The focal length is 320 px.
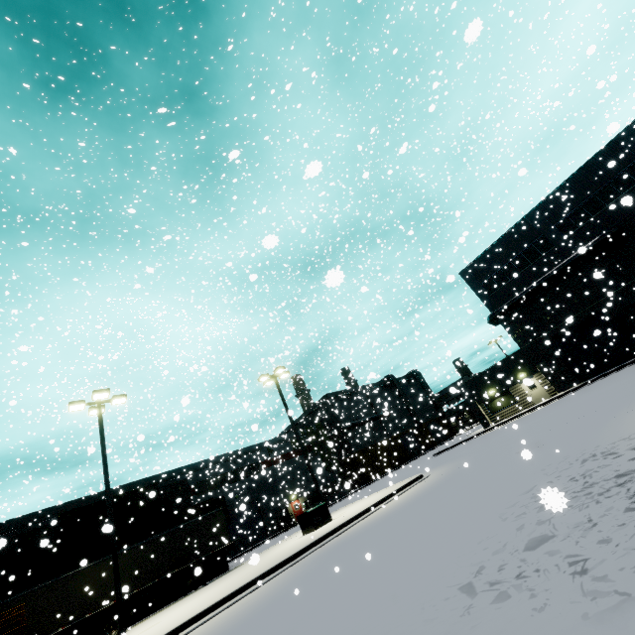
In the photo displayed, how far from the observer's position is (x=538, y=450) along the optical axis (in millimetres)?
9883

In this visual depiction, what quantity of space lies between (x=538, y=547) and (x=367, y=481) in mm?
52521

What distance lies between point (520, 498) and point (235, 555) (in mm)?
39741

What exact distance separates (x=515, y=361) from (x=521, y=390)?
282 cm

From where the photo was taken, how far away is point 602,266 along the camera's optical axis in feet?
87.6

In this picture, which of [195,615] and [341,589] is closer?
[341,589]

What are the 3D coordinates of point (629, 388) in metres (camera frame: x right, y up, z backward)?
(12.86, -2.92, -13.09)

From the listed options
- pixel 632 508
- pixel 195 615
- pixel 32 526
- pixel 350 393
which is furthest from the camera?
pixel 350 393

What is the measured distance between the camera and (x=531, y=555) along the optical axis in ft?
12.6

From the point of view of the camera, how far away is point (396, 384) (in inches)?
2697

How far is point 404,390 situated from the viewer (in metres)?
71.6

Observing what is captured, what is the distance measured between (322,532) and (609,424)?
1217 cm

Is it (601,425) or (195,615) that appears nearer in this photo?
(601,425)

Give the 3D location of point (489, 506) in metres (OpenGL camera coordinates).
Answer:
(3.64, -3.99, -6.71)

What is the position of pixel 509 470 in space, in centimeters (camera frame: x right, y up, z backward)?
(553, -442, -915)

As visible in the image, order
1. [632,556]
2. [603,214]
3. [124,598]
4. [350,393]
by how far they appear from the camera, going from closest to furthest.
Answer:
[632,556] → [124,598] → [603,214] → [350,393]

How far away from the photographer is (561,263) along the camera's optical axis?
28.0 m

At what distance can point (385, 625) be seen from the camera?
3.95 meters

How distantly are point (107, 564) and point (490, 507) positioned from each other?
22784mm

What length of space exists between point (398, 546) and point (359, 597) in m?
2.28

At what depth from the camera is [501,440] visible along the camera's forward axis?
1819 centimetres

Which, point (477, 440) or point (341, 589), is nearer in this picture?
point (341, 589)

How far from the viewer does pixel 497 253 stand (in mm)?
32719
